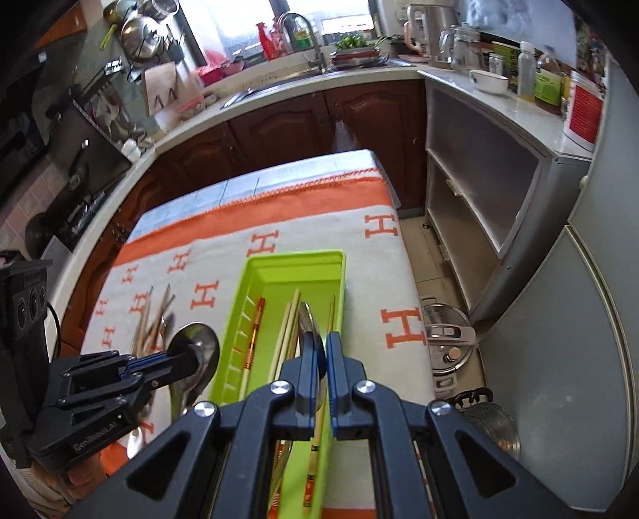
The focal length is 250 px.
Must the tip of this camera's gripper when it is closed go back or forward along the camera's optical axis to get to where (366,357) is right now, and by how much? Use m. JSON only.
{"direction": "forward", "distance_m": 0.101}

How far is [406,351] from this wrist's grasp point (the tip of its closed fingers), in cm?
13.2

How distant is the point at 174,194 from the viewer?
2.950 feet

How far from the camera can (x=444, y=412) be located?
0.207 ft

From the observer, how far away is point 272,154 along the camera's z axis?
874 millimetres

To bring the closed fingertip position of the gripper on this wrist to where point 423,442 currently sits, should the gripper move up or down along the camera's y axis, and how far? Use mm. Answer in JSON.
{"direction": "down", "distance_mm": 20}

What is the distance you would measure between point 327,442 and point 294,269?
0.190 m

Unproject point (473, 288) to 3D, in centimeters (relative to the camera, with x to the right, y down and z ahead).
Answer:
(51.4, 4.5, 70.4)

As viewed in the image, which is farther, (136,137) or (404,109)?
(136,137)

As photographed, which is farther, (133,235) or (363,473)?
(133,235)

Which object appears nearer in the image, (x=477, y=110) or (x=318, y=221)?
(x=318, y=221)

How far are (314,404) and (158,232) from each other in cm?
57.6

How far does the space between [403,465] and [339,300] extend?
17.9cm

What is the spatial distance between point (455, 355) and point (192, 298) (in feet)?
2.370

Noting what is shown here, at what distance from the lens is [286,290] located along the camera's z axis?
0.976ft

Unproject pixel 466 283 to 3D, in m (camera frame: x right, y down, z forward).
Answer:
(0.519, 0.030, 0.758)

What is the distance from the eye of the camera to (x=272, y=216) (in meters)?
0.393

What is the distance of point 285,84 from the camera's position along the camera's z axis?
0.715 metres

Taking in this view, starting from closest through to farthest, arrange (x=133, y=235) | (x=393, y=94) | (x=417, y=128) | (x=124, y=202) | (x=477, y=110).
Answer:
1. (x=477, y=110)
2. (x=133, y=235)
3. (x=124, y=202)
4. (x=393, y=94)
5. (x=417, y=128)

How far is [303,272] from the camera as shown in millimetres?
287

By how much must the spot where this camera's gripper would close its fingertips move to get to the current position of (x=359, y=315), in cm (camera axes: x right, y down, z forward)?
(4.1, 0.8, 12.9)

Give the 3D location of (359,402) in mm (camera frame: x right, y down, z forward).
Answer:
(13, 44, 76)

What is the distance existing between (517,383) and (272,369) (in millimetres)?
628

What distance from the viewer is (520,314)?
444 millimetres

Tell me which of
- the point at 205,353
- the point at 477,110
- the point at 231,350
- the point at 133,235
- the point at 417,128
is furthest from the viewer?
the point at 417,128

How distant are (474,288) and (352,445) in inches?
28.18

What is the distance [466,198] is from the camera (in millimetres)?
598
